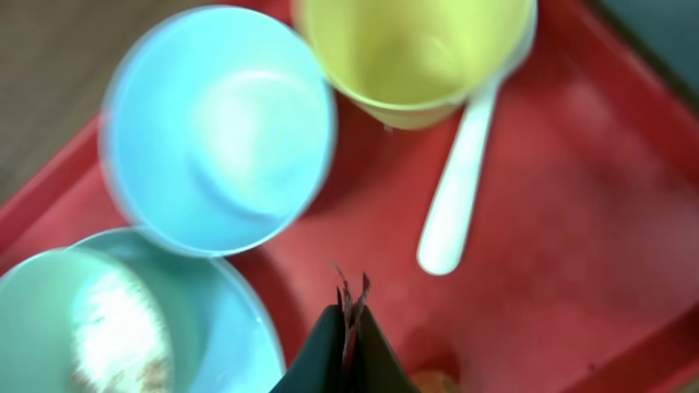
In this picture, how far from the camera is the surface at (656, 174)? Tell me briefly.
Around 6.7 in.
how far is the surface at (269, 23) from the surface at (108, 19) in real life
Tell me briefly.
Roughly 5.6 in.
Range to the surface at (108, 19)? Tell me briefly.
9.1 in.
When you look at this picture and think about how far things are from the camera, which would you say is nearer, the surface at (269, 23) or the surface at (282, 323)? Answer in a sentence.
That would be the surface at (269, 23).
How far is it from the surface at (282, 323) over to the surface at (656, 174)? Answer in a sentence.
I'd say 8.2 in.
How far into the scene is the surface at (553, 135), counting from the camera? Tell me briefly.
Somewhere near 7.0 in.
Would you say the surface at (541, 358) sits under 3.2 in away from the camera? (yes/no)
No.
